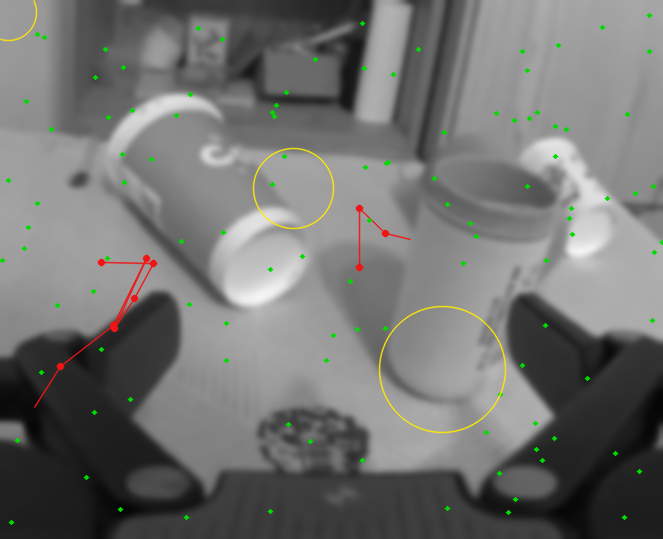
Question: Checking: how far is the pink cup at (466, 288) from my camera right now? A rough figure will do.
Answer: 11 inches

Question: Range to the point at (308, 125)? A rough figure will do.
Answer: 34 inches

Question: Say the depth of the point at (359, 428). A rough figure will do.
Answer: 12 inches

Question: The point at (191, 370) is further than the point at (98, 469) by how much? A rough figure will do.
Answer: 9 inches

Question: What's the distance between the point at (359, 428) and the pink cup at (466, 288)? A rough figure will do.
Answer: 3 inches

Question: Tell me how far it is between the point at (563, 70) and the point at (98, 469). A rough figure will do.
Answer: 33 inches

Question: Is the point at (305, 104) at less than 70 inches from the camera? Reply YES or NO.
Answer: YES

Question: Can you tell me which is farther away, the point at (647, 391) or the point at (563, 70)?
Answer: the point at (563, 70)

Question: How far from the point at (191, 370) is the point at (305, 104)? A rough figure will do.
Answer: 27 inches

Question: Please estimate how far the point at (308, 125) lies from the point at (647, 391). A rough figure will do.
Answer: 32 inches

